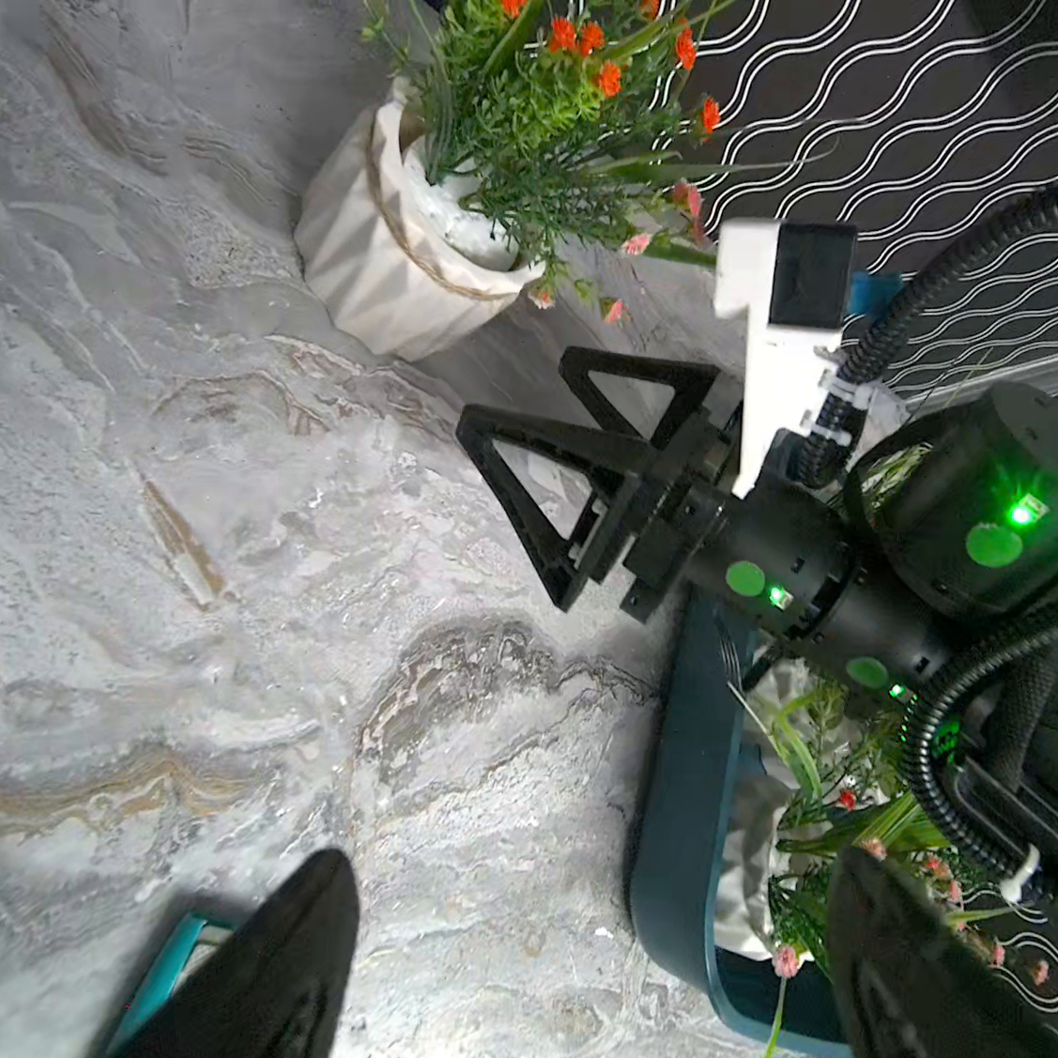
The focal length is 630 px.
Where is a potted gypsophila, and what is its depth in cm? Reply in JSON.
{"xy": [513, 150], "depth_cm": 22.4}
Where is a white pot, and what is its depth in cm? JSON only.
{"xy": [400, 287], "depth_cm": 25.8}
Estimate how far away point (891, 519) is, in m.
0.218
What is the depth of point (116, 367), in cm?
22.9
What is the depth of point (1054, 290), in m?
0.658
